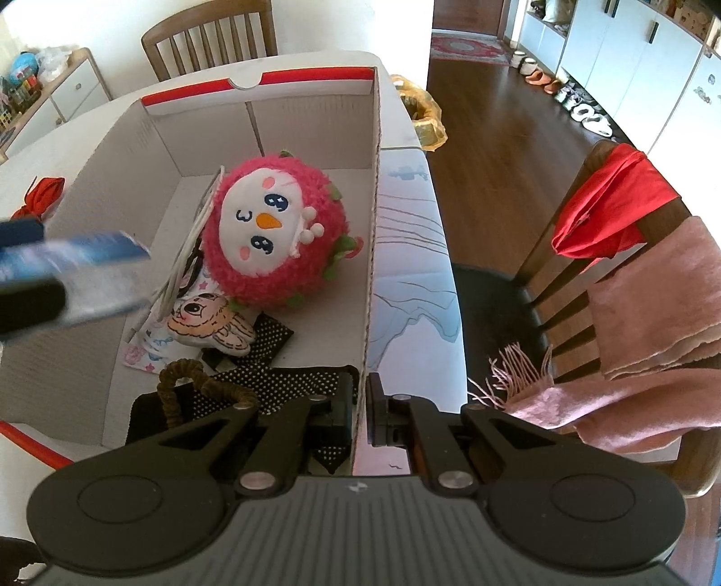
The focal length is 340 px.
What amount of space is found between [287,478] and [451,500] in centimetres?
2.9

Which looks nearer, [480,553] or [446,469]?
[480,553]

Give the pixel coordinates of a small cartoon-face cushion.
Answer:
(212, 322)

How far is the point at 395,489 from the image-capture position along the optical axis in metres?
0.052

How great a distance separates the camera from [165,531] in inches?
1.39

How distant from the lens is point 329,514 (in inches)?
1.76

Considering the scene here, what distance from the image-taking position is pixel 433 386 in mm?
199

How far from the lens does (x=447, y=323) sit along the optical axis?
21.8cm

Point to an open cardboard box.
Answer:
(311,122)

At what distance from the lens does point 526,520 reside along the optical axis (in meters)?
0.038

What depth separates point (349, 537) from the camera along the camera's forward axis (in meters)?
0.040

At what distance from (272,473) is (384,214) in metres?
0.226

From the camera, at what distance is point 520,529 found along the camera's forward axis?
0.036 meters

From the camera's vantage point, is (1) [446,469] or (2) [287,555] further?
(1) [446,469]

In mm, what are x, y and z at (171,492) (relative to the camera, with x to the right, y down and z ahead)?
(-31, 33, 44)

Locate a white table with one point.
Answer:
[408, 253]

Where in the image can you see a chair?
(570, 198)

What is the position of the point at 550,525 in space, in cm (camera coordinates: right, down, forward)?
(3.0, 3.4, 3.6)

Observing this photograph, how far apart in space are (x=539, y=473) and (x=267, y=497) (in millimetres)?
49

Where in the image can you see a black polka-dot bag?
(271, 374)

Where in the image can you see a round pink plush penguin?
(275, 232)
